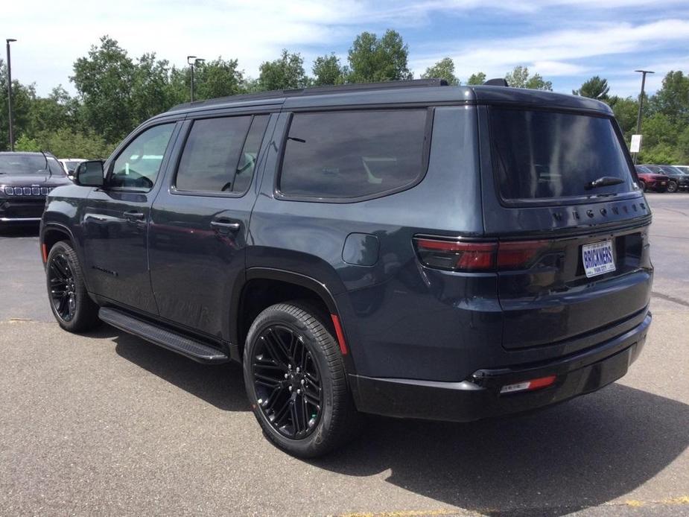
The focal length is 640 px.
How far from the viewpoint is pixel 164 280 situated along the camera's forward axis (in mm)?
4098

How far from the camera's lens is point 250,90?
7244 cm

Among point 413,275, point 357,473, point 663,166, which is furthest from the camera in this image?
point 663,166

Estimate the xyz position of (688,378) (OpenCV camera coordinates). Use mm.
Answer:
(2530, 884, 4676)

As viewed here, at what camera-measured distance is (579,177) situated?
3100 mm

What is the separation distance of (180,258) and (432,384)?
189 cm

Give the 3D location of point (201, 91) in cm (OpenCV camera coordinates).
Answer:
(-1341, -1568, 5962)

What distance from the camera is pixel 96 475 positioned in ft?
10.3

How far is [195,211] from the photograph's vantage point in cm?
382

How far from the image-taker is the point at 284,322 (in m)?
3.26

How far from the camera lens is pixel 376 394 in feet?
9.52

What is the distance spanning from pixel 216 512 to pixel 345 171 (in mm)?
1701

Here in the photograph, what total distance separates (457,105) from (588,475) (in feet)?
6.45

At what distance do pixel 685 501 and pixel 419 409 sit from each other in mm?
1359

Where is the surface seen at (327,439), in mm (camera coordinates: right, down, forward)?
(-85, 899, 3152)

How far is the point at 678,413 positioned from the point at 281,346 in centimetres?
259

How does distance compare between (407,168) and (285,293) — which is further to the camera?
(285,293)

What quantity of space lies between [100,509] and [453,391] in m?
1.66

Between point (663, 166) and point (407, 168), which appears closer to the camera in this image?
point (407, 168)

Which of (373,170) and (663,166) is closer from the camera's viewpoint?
(373,170)

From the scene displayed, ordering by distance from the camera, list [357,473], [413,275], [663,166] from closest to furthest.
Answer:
1. [413,275]
2. [357,473]
3. [663,166]

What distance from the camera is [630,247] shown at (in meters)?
3.31

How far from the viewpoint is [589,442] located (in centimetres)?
361
